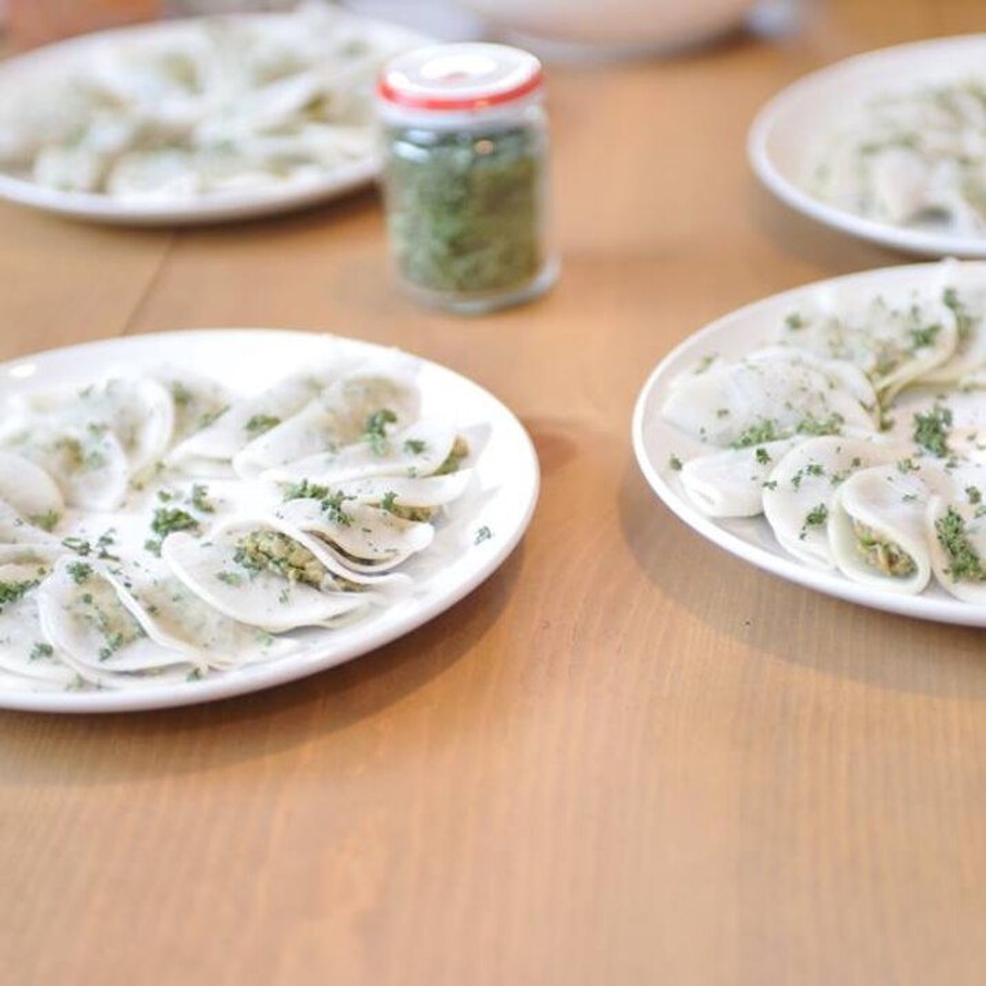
[request] In the real world, how long is the glass spice jar near (x=466, y=174)?
[reply] ~9.3 cm
[request] Between the dumpling wrapper near (x=263, y=584) and the red jar lid near (x=460, y=77), which is further from where the shot was taken?
[reply] the red jar lid
[request] Need the red jar lid near (x=460, y=77)'s length.
[reply] ~5.6 cm
[request] Does the glass spice jar near (x=466, y=174) measure less than 9.4 cm from side to side? (yes/no)
[reply] yes
[request] From where this photo was taken, how far away is the glass spice jar near (x=466, y=174)?
[reply] ~78.5 cm
